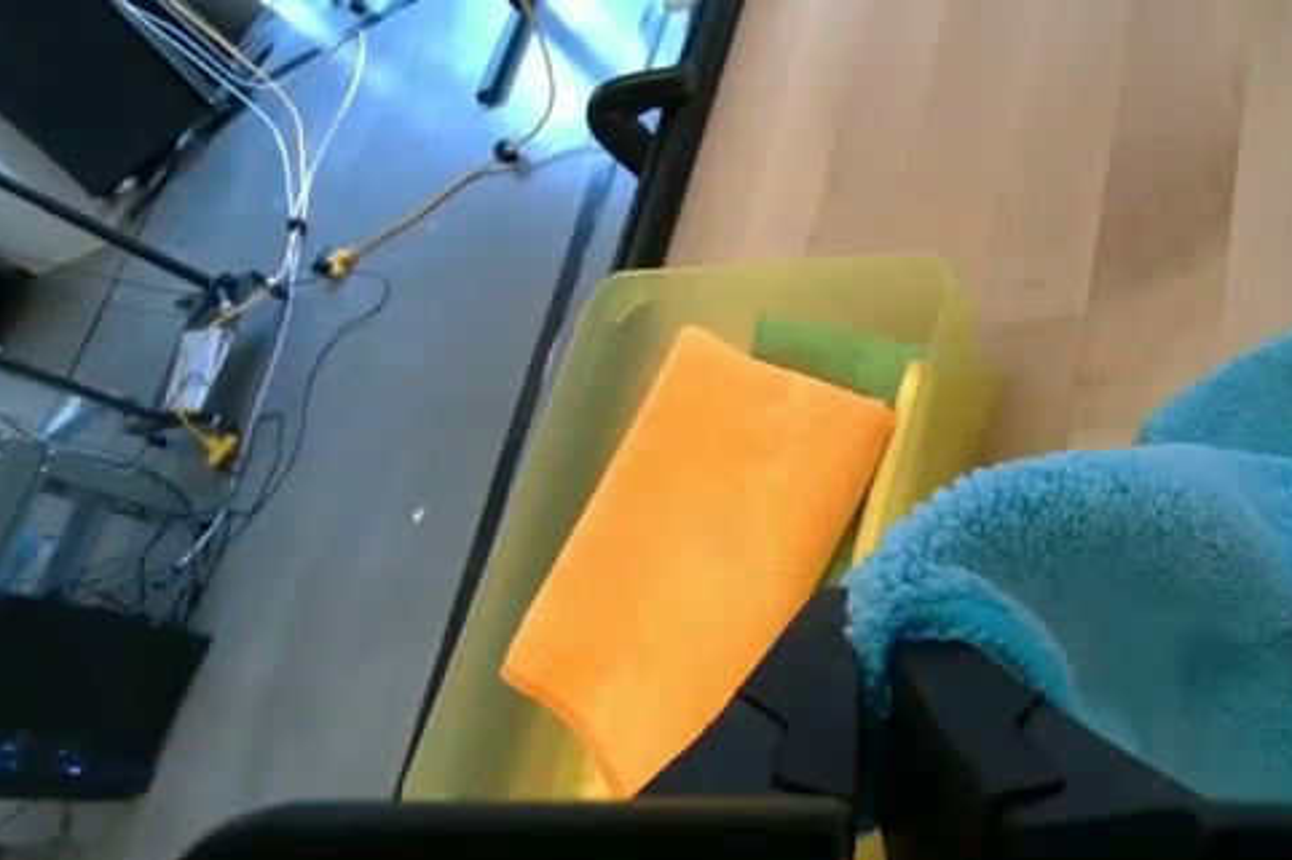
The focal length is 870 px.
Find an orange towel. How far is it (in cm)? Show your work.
Pixel: (679, 585)
Edge pixels: (589, 750), (795, 374)
Size in pixels = sqrt((795 - 589)^2 + (750 - 374)^2) = 429 px
Physical size: about 15.2 cm
Distance from the camera = focal length * physical size / size in pixels = 870 * 15.2 / 429 = 30.8 cm
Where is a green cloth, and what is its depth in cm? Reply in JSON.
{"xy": [840, 357], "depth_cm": 33.1}
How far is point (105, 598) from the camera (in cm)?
267.4
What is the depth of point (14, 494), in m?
2.414
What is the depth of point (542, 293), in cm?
217.3
